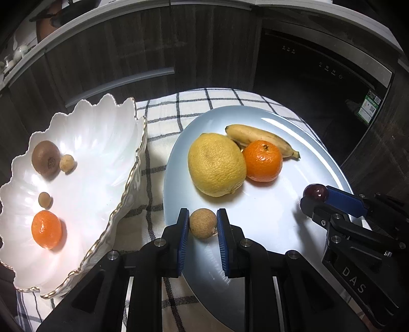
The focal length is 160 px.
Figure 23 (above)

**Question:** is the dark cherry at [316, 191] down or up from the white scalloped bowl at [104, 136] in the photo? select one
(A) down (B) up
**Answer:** (A)

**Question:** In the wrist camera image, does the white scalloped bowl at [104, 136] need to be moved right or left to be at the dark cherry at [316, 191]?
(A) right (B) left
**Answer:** (A)

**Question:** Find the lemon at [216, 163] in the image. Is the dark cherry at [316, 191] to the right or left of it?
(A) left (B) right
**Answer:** (B)

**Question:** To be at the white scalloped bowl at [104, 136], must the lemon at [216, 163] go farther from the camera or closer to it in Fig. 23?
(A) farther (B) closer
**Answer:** (A)

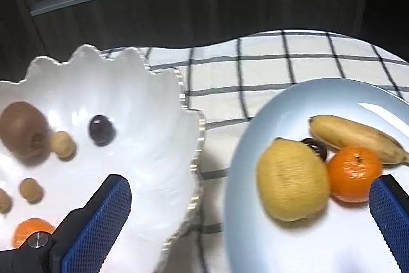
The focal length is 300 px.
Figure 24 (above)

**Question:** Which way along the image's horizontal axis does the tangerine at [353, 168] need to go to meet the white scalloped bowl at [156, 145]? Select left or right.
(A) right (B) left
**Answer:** (B)

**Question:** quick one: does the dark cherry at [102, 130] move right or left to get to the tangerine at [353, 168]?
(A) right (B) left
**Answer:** (A)

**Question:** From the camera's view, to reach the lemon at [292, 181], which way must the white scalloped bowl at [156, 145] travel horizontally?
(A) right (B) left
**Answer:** (A)

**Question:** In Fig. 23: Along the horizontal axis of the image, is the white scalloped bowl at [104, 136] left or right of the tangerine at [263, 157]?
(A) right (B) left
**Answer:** (B)

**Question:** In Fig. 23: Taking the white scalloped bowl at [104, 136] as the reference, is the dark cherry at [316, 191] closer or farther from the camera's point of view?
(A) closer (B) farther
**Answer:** (A)

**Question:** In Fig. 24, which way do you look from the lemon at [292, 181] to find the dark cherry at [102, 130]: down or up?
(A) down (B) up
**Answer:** (B)

